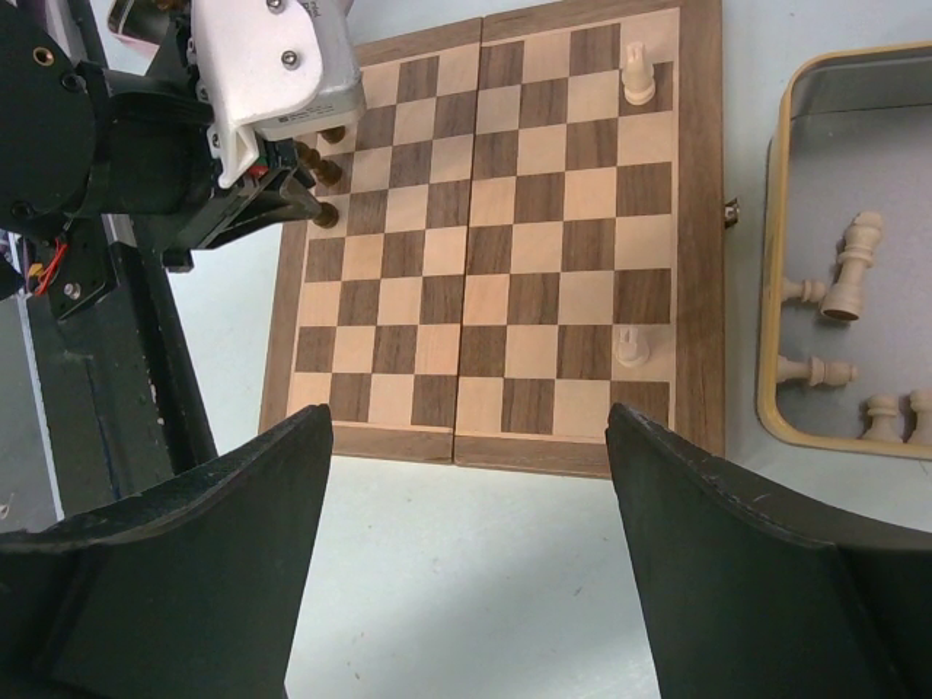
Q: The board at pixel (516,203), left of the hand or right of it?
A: right
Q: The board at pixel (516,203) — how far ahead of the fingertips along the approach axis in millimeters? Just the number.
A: 200
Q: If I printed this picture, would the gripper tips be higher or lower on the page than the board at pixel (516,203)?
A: lower
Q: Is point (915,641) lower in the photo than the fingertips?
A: yes
